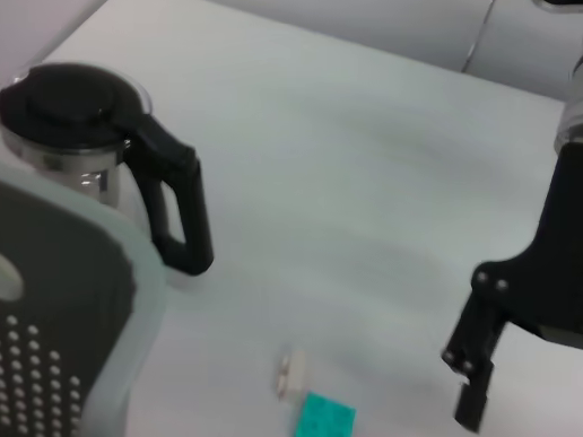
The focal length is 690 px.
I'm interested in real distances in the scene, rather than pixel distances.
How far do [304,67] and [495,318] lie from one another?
421mm

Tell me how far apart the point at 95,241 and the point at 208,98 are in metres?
0.406

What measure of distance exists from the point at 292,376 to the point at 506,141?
356 mm

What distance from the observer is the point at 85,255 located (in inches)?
9.48

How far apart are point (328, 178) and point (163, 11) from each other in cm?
28.4

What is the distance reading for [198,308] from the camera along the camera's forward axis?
1.481 feet

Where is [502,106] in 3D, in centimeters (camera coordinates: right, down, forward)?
(21.0, -11.2, 69.9)

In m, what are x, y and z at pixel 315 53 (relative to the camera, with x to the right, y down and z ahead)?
(0.025, -0.169, 0.709)

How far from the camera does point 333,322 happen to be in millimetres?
464

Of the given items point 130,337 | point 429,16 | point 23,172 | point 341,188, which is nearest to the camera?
point 130,337

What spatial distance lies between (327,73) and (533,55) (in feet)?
0.717

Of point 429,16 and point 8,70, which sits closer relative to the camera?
point 8,70

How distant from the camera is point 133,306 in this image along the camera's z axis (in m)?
0.207

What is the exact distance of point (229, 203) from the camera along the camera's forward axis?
1.734ft

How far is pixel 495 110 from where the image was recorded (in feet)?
2.276

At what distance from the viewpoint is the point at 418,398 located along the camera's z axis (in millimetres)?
433

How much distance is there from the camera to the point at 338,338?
455 millimetres

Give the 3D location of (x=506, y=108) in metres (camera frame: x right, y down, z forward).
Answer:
(0.215, -0.110, 0.699)

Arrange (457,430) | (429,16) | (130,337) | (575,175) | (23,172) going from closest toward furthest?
(130,337) → (23,172) → (575,175) → (457,430) → (429,16)

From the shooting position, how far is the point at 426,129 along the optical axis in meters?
0.648

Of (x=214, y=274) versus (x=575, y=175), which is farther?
(x=214, y=274)

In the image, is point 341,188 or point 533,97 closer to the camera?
point 341,188

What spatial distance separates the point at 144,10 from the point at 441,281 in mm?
421
